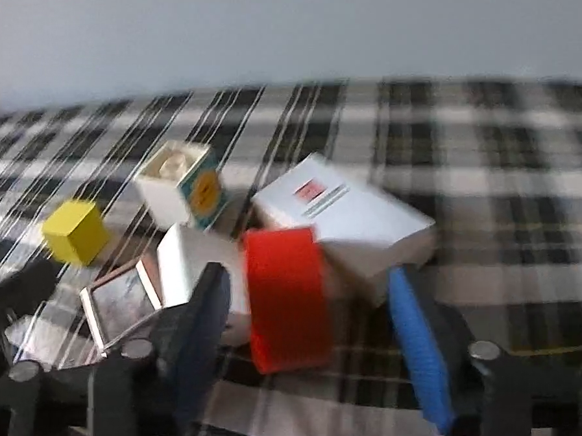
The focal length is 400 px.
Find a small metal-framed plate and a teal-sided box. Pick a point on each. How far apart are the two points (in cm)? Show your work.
Small metal-framed plate: pixel (122, 304), depth ≈ 15.5 cm
Teal-sided box: pixel (183, 190), depth ≈ 17.7 cm
Difference across the image ≈ 5.5 cm
Depth difference = 17.7 - 15.5 = 2.2 cm
Total distance = sqrt(difference across the image^2 + depth difference^2) = sqrt(5.5^2 + 2.2^2) = 5.9 cm
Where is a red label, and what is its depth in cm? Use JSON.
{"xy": [309, 191], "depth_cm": 18.2}
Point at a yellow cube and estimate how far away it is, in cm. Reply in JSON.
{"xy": [76, 232], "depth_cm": 18.7}
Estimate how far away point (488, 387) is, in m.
0.065
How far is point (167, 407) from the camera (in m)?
0.065
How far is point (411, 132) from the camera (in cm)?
24.7
